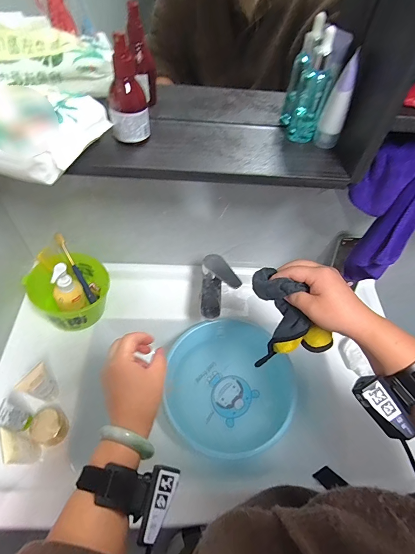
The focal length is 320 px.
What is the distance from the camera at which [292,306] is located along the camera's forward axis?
40.8 cm

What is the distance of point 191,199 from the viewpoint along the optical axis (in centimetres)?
57.9

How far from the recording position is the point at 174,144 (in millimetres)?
413

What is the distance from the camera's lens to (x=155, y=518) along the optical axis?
0.320m

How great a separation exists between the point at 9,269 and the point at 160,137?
424mm

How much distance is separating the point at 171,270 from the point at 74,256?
203mm

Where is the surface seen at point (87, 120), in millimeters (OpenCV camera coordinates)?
(-136, -178, 359)

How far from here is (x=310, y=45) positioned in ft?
1.293

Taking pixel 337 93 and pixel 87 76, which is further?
pixel 87 76

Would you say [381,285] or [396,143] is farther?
[381,285]

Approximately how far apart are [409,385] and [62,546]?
0.364m

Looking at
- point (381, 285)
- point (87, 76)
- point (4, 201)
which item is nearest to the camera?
point (87, 76)

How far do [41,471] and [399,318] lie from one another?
1735 mm

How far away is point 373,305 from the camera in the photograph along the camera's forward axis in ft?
2.452

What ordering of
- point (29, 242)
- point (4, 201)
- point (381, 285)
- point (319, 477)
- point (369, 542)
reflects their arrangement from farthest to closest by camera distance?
point (381, 285) → point (29, 242) → point (4, 201) → point (319, 477) → point (369, 542)

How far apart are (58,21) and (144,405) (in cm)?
89.3

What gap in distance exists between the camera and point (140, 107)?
0.381m

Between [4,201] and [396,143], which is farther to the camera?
[4,201]

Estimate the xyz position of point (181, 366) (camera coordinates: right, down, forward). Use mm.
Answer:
(-58, 200, 708)

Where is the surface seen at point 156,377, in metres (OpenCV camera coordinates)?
(-0.061, 0.119, 0.376)

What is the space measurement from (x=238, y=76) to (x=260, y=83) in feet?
0.200

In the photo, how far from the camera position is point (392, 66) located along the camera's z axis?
334 millimetres

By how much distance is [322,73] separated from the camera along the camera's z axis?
0.385 meters
